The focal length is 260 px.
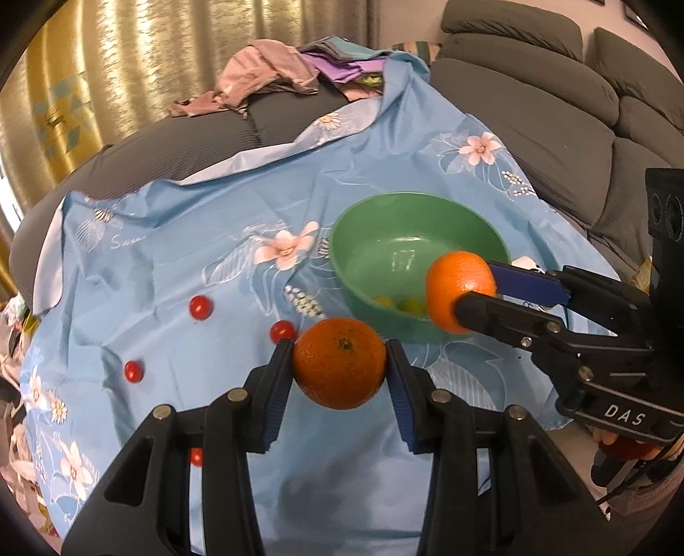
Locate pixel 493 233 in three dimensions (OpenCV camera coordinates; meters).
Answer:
(0.183, -0.056, 0.277)

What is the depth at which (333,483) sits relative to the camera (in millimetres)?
167

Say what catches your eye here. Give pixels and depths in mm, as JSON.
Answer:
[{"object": "green bowl", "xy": [364, 239], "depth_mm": 351}, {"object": "blue floral cloth", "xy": [171, 265], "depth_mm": 362}]

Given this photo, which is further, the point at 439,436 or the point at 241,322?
the point at 241,322

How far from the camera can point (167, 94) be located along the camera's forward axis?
60.5 cm

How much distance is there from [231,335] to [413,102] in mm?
728

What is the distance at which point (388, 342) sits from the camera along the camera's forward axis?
11.0cm

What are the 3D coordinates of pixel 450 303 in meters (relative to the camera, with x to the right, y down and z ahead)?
(0.053, 0.012, 0.121)

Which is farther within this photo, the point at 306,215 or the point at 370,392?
the point at 306,215

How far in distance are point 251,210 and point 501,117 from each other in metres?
0.704

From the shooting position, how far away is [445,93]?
0.601m

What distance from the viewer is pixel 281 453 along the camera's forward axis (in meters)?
0.202

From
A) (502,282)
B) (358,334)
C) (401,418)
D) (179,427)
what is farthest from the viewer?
(502,282)

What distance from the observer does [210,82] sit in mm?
689

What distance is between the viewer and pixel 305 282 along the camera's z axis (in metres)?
0.311

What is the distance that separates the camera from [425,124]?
615 mm

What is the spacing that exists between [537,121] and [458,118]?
0.248 m

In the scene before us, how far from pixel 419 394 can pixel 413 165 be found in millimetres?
619
